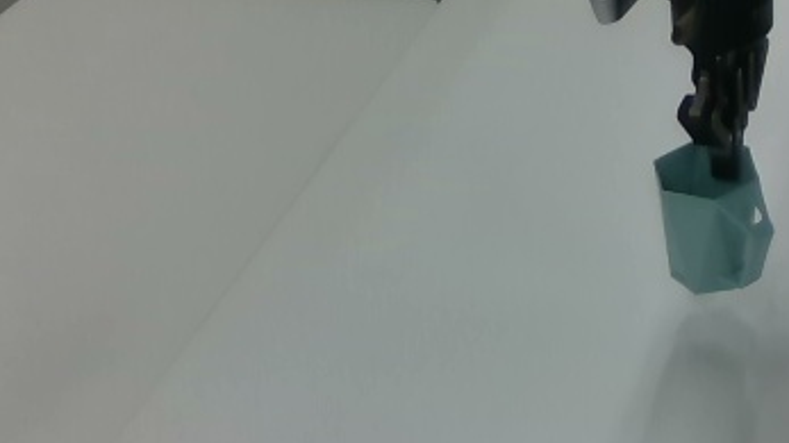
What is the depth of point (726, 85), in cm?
105.2
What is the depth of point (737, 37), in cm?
101.5
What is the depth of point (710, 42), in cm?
102.0
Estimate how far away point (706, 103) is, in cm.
103.2
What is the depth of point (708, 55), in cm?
102.7
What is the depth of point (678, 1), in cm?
101.9
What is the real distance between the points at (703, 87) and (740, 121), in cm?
7.6
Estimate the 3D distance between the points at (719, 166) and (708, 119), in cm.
8.6
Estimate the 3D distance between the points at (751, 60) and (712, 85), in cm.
5.0
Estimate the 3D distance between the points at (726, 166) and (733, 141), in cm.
2.1
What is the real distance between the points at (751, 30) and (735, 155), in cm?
12.1
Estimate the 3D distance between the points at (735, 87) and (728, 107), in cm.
2.0
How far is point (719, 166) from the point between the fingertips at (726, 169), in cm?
1.8
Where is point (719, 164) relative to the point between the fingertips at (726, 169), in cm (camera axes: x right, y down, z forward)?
-0.9, -0.2, -1.6
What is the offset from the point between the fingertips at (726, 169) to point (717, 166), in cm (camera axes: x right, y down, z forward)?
-1.1, 0.0, -1.5
